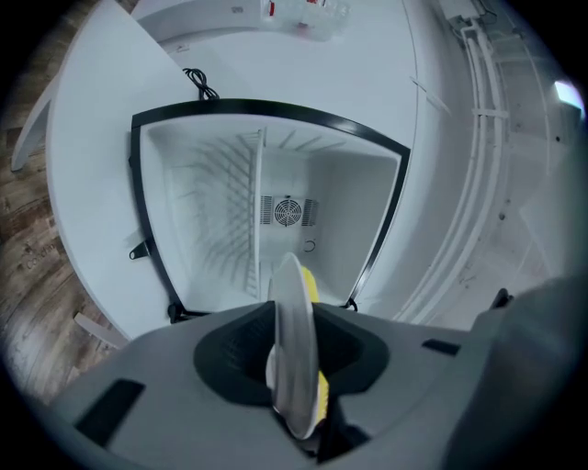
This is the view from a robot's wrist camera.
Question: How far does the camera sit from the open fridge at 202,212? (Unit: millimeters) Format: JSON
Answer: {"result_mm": 344}

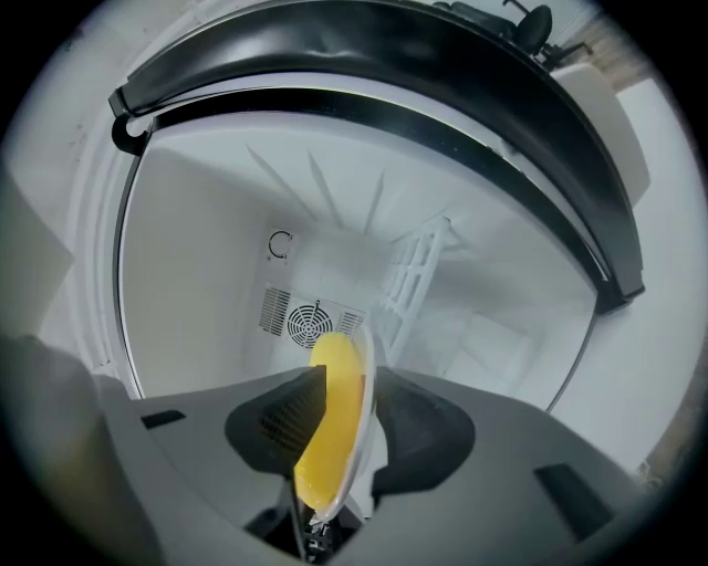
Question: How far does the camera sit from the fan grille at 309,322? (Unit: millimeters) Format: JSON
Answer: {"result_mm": 278}

